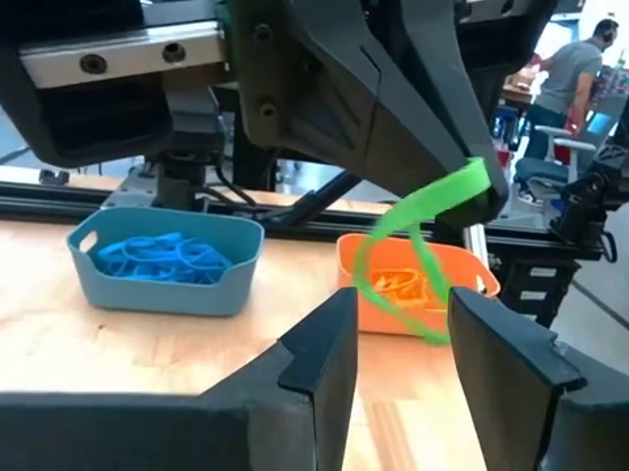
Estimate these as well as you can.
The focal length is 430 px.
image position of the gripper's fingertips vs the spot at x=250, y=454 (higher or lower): higher
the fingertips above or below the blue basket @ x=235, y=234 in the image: below
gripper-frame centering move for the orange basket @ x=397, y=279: right 2.1 cm; down 12.6 cm
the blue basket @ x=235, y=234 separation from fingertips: 35.6 cm
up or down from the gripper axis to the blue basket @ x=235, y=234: down
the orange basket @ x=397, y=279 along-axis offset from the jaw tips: 29.0 cm
